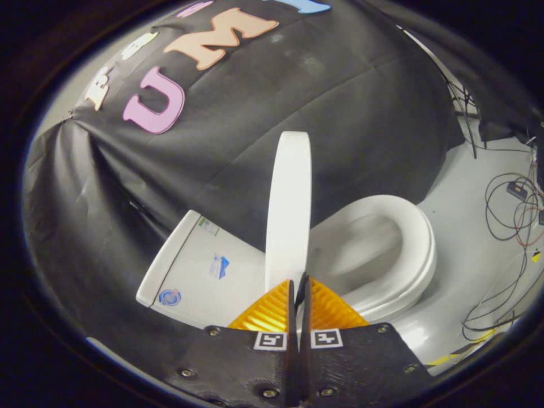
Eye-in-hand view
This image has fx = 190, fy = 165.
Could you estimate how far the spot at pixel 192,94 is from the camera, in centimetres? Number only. 56.6
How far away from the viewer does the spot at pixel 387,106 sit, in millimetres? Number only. 500
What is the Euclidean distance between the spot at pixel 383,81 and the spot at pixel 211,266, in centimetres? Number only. 89.6
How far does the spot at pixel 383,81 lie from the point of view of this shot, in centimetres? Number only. 44.3
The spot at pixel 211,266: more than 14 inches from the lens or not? yes
